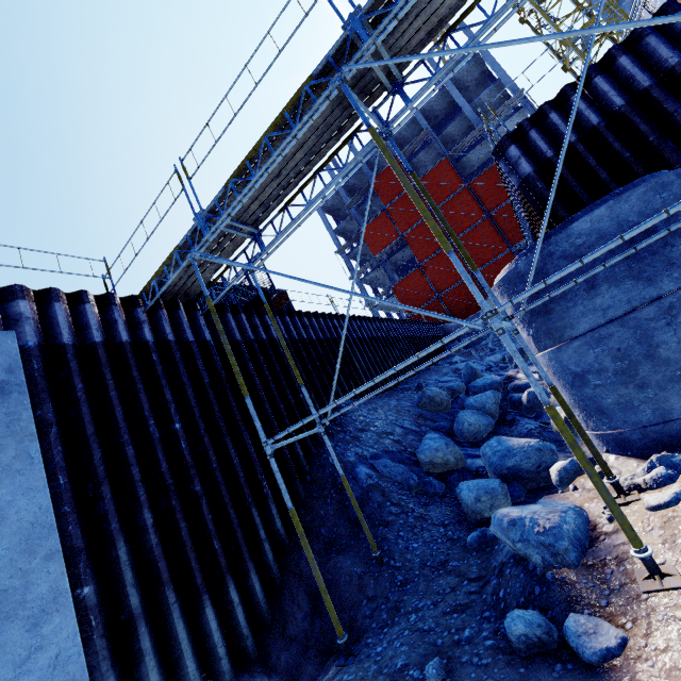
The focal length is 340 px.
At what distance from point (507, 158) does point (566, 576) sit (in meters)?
9.08

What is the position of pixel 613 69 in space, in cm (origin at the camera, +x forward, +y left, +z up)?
(759, -608, 604)

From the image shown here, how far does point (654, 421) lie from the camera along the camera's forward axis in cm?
473

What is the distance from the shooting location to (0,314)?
5.85 metres

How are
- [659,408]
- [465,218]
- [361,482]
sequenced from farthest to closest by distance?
1. [465,218]
2. [361,482]
3. [659,408]

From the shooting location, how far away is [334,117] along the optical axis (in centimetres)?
599

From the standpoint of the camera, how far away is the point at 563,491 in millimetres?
5539

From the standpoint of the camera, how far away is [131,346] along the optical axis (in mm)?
7199

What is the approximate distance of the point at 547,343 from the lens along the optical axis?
578 cm

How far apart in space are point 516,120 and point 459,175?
6567 mm

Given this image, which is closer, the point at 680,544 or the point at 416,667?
the point at 680,544

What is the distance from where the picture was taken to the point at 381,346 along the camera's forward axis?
16.7 m

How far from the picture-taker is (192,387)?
7820 millimetres

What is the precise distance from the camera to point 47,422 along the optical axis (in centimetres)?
544

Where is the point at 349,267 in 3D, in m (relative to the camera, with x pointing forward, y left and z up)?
(43.66, -1.16, 9.35)

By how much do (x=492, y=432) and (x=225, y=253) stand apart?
903 centimetres

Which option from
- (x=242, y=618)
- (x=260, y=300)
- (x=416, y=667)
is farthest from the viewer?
(x=260, y=300)

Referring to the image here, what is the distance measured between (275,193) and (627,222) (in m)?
5.96

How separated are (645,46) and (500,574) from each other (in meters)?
10.7

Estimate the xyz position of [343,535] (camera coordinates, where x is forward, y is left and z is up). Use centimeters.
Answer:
(750, -6, -430)

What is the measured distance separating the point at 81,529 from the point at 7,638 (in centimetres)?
408

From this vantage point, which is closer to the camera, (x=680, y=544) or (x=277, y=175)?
(x=680, y=544)

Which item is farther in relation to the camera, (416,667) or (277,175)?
(277,175)
